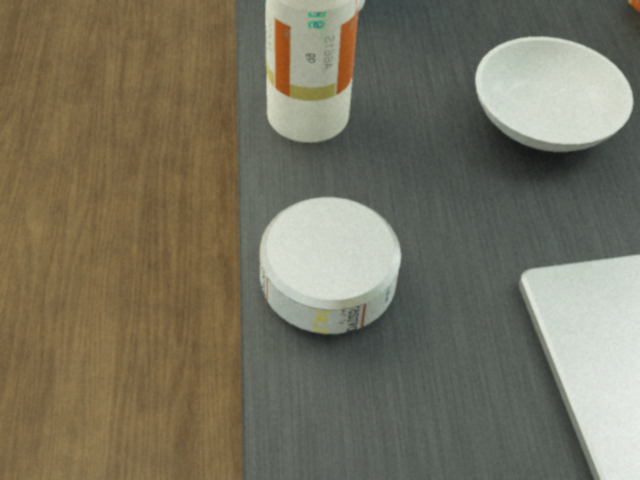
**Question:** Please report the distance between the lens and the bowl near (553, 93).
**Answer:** ~66.6cm

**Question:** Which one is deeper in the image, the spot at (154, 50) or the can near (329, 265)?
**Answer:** the spot at (154, 50)

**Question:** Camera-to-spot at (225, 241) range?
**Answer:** ~155.5cm

